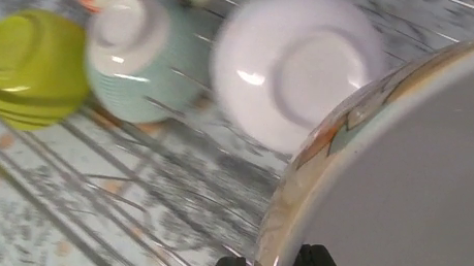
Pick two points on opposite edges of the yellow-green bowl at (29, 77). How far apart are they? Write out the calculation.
Physical span ≈ 10.1 cm
Edges: (25, 11), (35, 129)
Span in pixels = sqrt((35 - 25)^2 + (129 - 11)^2) = 118 px
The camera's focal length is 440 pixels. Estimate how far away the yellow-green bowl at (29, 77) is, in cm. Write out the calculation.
Depth = focal length * physical span / span in pixels = 440 * 10.1 / 118 = 37.7 cm
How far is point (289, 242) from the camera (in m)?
0.075
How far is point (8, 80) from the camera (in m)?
0.353
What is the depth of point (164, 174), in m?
0.369
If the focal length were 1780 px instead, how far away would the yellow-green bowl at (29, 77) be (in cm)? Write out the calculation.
Depth = focal length * physical span / span in pixels = 1780 * 10.1 / 118 = 152.4 cm
